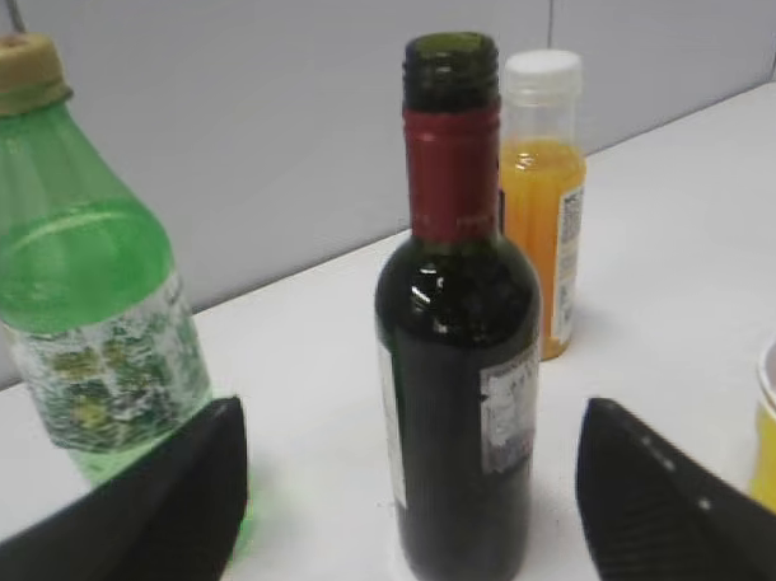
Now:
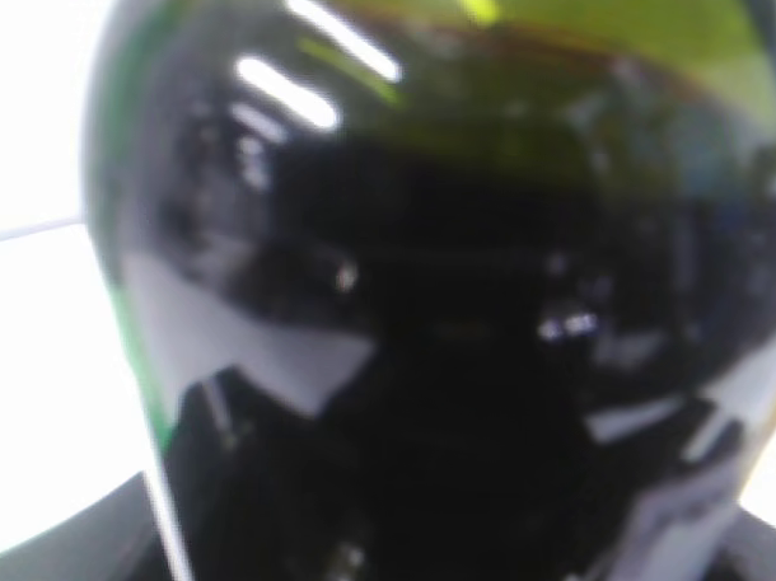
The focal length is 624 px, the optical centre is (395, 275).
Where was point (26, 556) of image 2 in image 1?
on the gripper
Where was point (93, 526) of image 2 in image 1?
on the gripper
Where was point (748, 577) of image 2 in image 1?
on the gripper
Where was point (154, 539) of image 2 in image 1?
on the gripper
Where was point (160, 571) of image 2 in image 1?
on the gripper
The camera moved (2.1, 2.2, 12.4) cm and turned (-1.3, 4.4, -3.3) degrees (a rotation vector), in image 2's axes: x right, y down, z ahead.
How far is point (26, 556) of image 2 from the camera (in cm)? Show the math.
In image 1: it moves with the camera, so can't triangulate
Depth ≈ 7.0 cm
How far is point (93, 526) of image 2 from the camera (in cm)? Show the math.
In image 1: it moves with the camera, so can't triangulate
Depth ≈ 7.7 cm
